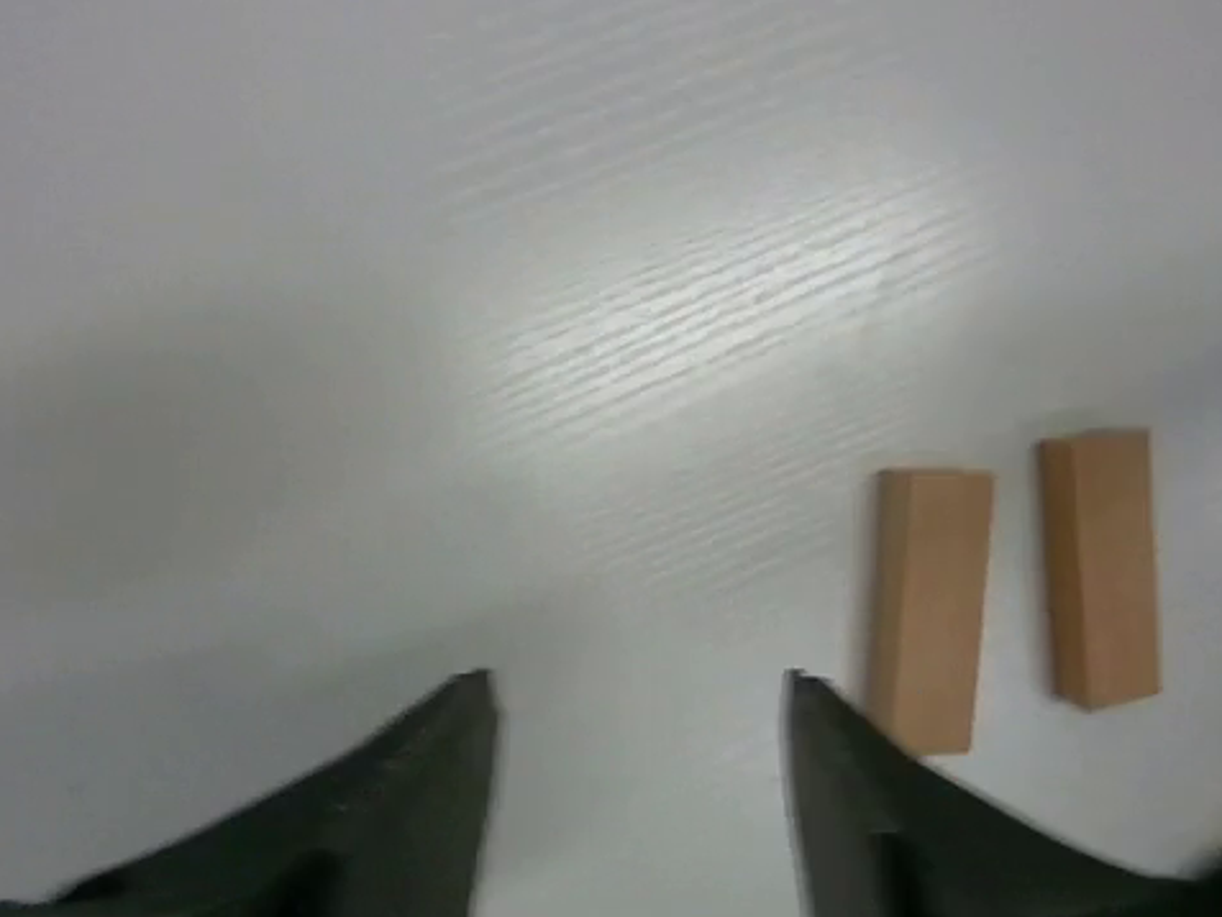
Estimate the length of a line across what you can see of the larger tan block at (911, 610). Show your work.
Physical span ≈ 2.8 cm
Edge pixels: (874, 608), (982, 615)
Span in pixels = √((982 - 874)² + (615 - 608)²) = 108 px
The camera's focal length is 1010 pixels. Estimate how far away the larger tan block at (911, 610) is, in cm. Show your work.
Depth = focal length · physical span / span in pixels = 1010 · 2.8 / 108 = 26.2 cm
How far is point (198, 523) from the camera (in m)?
0.217
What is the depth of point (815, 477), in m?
0.253
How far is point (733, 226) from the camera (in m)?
0.237
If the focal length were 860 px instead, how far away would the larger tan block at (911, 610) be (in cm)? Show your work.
Depth = focal length · physical span / span in pixels = 860 · 2.8 / 108 = 22.3 cm
